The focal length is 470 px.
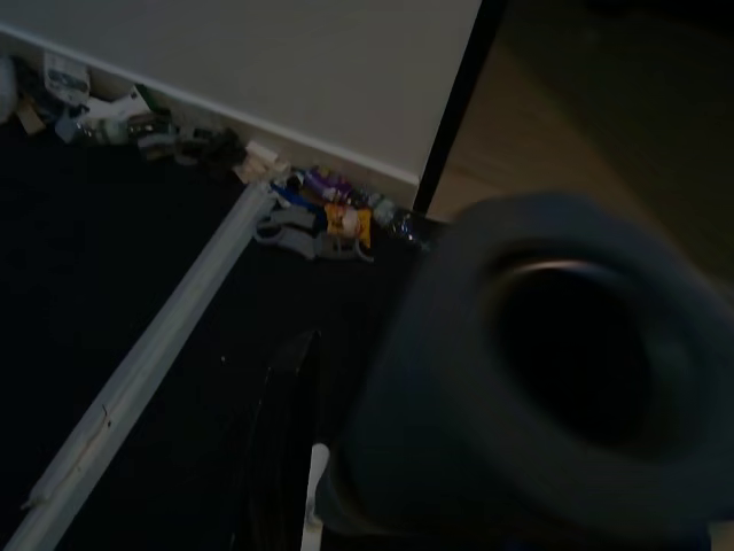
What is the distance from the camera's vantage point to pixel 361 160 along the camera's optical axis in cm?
61.9

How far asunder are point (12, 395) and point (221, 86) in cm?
42.5

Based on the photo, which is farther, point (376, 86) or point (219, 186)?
point (219, 186)

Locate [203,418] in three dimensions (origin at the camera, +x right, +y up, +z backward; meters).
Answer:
(-0.179, -0.155, -0.499)

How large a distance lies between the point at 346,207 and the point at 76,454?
16.03 inches

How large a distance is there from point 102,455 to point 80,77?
0.510 metres

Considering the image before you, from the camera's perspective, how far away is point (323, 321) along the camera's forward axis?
569 mm

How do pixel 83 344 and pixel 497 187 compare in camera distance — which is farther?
pixel 497 187

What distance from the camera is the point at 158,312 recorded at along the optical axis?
545 mm

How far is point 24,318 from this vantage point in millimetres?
520

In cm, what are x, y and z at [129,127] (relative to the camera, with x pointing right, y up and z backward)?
(-32.9, 19.8, -63.4)

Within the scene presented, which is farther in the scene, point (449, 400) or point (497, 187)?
point (497, 187)

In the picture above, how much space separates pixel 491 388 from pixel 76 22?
28.61 inches

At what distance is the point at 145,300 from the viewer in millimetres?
550

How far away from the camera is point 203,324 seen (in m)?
0.546

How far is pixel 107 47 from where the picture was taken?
60.8cm

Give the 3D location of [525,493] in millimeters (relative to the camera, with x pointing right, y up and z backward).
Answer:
(22, -32, -67)

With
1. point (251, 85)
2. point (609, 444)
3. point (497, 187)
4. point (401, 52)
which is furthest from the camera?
point (497, 187)

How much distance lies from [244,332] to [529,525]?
0.511 meters

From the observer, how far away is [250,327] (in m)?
0.553

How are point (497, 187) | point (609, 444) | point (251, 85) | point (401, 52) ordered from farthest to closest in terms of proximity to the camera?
point (497, 187) > point (251, 85) > point (401, 52) > point (609, 444)

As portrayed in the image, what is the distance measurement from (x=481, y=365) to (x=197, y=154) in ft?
2.121

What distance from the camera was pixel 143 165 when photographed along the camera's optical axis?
0.637 meters
